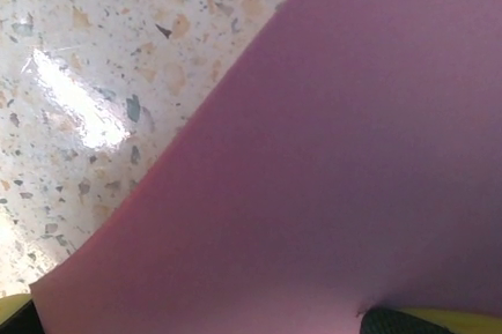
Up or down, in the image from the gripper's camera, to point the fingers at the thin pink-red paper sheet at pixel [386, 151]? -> up
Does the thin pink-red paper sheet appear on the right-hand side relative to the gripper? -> yes
